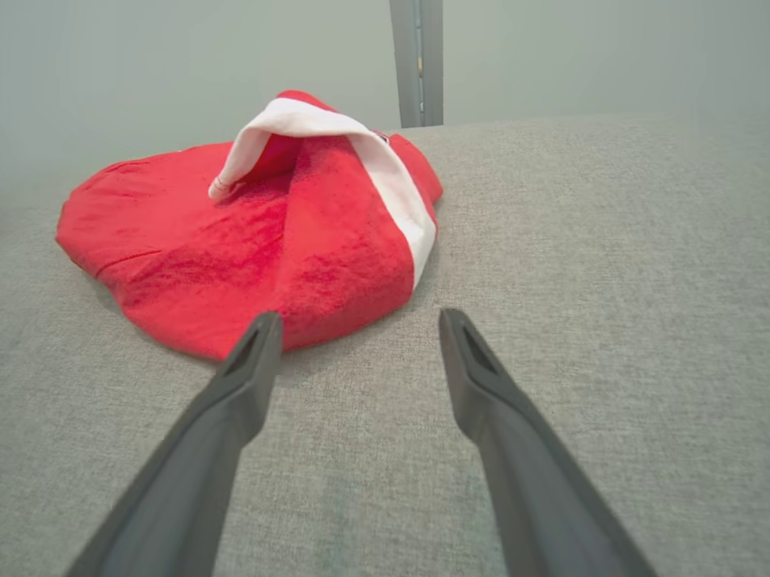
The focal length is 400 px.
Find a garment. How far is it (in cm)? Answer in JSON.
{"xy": [191, 243], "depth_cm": 21.1}
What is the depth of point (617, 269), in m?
0.20
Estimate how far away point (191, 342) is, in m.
0.19
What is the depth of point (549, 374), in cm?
16.2
